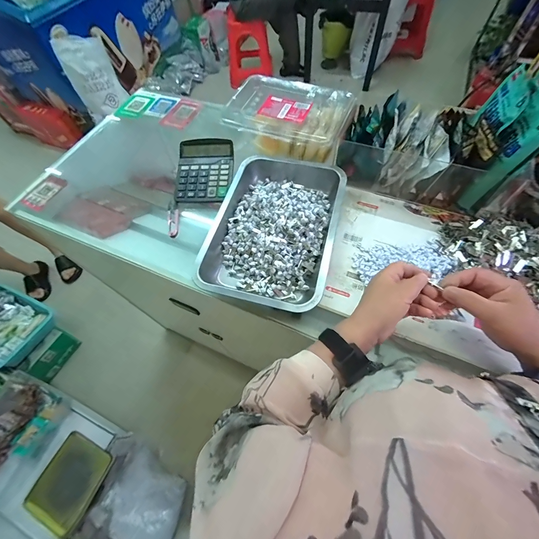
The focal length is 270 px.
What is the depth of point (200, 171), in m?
0.557
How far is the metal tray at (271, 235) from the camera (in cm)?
49.0
